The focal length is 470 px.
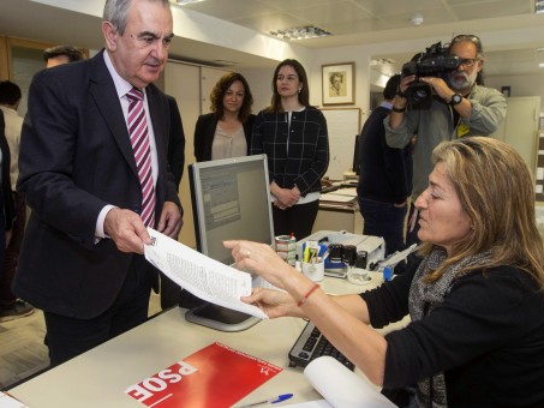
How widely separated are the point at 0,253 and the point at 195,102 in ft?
11.6

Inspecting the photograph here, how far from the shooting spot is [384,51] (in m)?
5.98

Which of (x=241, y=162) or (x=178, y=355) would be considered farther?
(x=241, y=162)

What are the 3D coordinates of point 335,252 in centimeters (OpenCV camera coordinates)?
(27, 21, 202)

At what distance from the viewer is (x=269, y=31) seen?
5214 mm

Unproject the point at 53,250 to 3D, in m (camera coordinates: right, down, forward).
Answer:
(-0.60, 0.13, 1.27)

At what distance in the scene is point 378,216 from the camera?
279 centimetres

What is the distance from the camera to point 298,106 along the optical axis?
284 cm

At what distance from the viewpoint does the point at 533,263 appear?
1017mm

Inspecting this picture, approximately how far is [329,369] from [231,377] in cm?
23

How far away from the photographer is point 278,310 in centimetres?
116

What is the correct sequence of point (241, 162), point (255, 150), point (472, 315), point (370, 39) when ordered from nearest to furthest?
point (472, 315) → point (241, 162) → point (255, 150) → point (370, 39)

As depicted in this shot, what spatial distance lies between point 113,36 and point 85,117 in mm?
238

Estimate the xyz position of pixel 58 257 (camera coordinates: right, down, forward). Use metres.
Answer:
(-0.58, 0.15, 1.27)

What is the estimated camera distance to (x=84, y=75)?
4.20 feet

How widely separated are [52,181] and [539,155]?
9890mm

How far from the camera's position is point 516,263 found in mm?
1020

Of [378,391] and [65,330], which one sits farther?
[65,330]

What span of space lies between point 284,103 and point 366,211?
810 millimetres

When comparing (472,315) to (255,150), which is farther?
(255,150)

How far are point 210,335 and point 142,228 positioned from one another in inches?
18.2

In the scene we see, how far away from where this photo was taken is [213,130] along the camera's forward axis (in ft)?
10.4

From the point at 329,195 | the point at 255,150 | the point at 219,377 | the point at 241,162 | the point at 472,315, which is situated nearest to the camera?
the point at 472,315
